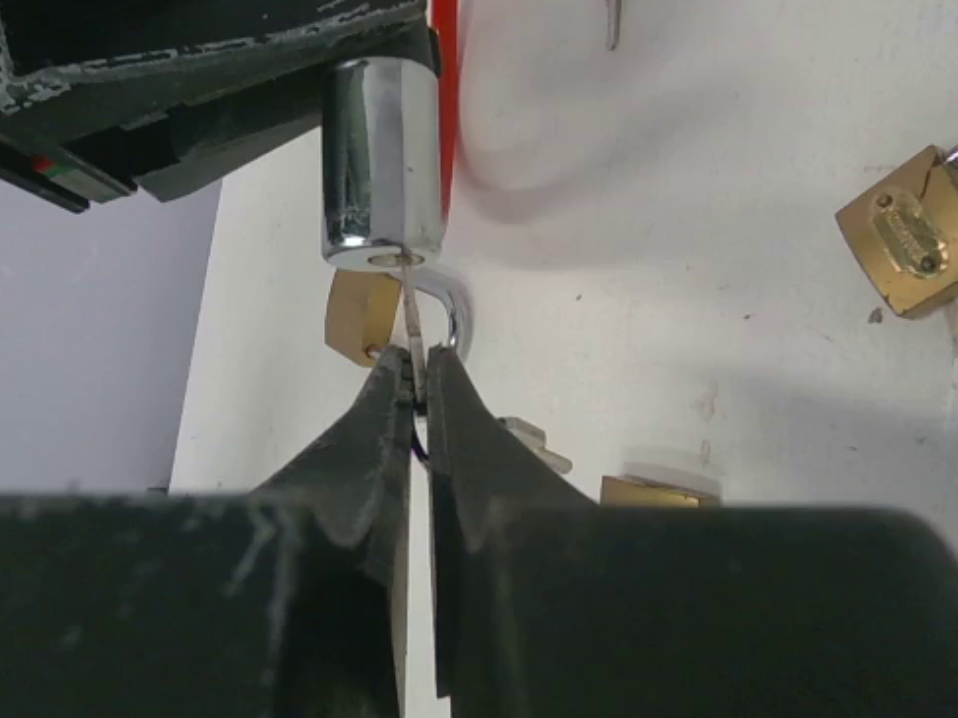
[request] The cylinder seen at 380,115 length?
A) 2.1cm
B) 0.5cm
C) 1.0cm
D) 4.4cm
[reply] D
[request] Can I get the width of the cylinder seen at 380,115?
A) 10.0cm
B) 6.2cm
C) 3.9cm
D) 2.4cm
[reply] D
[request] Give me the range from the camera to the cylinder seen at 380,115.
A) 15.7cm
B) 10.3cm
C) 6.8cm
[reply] A
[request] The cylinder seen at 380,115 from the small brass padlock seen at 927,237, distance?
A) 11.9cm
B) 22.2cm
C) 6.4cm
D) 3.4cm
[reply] A
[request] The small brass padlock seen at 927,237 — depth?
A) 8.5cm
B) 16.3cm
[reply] B
